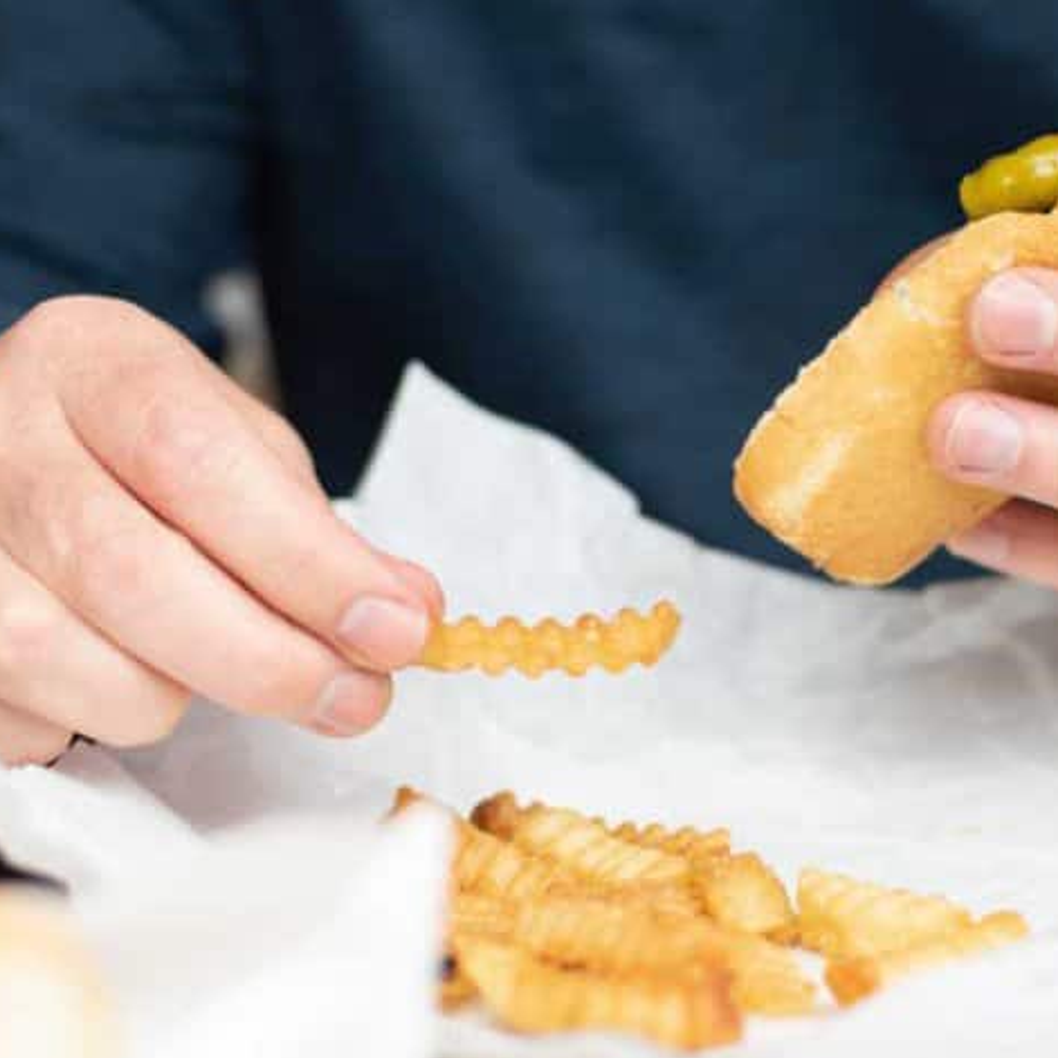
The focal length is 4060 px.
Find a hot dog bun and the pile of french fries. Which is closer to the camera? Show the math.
Hot dog bun: at (919, 338), depth ≈ 68.7 cm
Pile of french fries: at (663, 928), depth ≈ 60.3 cm
Comparison: 60.3 < 68.7
Closer to the camera: pile of french fries
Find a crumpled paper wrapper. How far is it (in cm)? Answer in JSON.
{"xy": [879, 773], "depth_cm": 74.0}
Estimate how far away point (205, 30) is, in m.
1.009
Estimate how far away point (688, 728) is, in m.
0.758
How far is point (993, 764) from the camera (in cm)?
73.7
